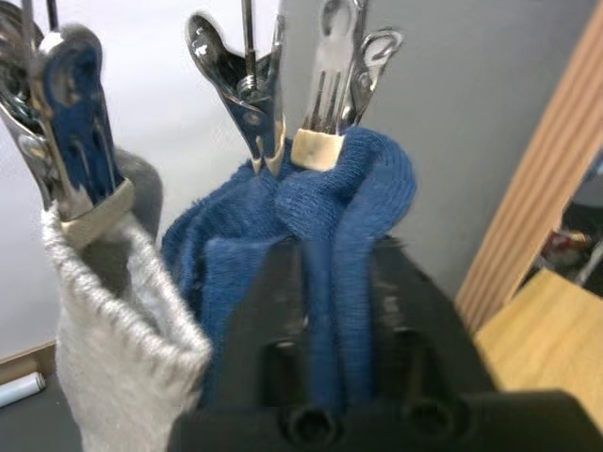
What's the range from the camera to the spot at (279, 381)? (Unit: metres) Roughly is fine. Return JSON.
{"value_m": 0.07}
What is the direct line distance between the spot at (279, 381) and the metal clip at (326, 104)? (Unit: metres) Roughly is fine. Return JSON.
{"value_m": 0.08}
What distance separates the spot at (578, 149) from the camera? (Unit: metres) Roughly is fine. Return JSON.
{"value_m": 0.26}
